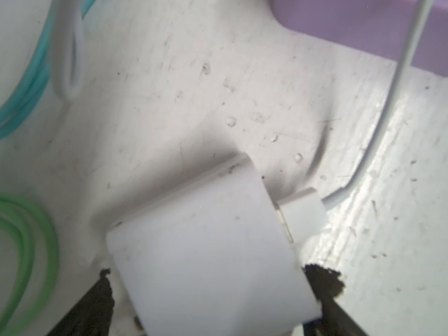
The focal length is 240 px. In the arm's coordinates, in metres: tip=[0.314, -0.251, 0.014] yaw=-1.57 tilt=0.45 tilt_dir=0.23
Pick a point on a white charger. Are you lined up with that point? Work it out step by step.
White charger: pixel (206, 257)
Spot straight below the gripper: (201, 290)
Error right in the image ~ 0.004 m
Error up in the image ~ 0.023 m
Image right, in the arm's axes = (cos(yaw), sin(yaw)) = (cos(-1.57), sin(-1.57)) = (0.001, -1.000)
Image up, in the arm's axes = (-sin(yaw), cos(yaw)) = (1.000, 0.001)
Move = error right * image right + error up * image up = 0.004 * (0.001, -1.000) + 0.023 * (1.000, 0.001) = (0.023, -0.004) m
Goal = tip + move = (0.314, -0.251) + (0.023, -0.004) = (0.337, -0.255) m
Distance to move = sqrt(0.023**2 + (-0.004)**2) = 0.023 m
Lined up (within 0.02 m)? 0.023 >= 0.02, so no
